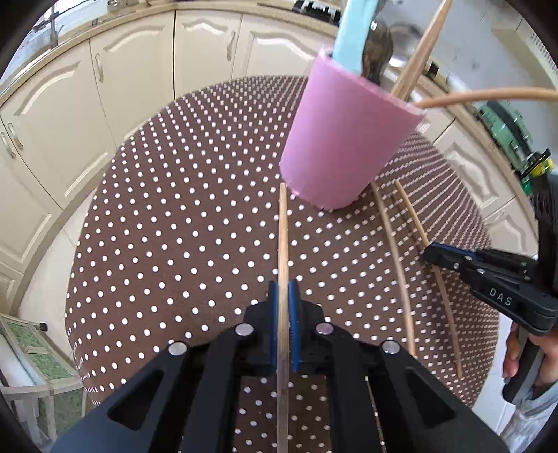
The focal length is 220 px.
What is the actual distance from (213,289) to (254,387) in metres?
0.064

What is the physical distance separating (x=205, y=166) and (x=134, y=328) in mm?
128

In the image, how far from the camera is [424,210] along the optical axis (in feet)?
0.682

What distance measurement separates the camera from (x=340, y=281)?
0.140 m

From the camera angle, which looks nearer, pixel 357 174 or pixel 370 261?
pixel 357 174

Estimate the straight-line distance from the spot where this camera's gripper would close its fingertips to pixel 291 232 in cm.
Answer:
4.1

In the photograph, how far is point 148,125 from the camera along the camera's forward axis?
16.4 centimetres

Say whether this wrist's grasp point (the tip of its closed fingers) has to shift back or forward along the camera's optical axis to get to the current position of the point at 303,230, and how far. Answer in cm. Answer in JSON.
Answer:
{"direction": "forward", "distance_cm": 2.2}

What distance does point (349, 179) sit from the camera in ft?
0.439

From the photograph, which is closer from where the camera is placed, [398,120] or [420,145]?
[398,120]

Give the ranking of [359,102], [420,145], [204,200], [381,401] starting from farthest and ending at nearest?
[420,145]
[204,200]
[359,102]
[381,401]

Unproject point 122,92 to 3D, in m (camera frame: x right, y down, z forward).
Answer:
(-0.688, -0.610, 0.586)

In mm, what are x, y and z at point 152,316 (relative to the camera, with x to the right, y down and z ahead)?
(-75, 49, 103)

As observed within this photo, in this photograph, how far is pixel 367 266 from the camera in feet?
0.495

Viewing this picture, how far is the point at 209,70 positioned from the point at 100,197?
0.848 m

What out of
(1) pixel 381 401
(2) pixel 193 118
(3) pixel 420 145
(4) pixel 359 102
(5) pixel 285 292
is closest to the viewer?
(1) pixel 381 401

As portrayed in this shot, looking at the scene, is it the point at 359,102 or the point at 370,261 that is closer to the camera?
the point at 359,102

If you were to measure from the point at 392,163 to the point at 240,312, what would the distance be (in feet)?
0.774

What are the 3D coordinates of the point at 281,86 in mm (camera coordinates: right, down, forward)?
(1, -201, 246)

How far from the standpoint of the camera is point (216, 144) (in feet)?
0.558

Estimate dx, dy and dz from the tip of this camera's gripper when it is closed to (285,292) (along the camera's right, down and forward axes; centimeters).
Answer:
(0.3, 0.0, -0.7)

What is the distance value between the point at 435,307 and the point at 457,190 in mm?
243

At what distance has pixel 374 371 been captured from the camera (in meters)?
0.061

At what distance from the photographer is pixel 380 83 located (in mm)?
88

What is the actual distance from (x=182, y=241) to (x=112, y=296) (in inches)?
2.42

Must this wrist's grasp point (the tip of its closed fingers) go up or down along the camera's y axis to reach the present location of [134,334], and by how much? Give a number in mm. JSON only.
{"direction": "down", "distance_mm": 25}

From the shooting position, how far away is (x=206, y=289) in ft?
0.393
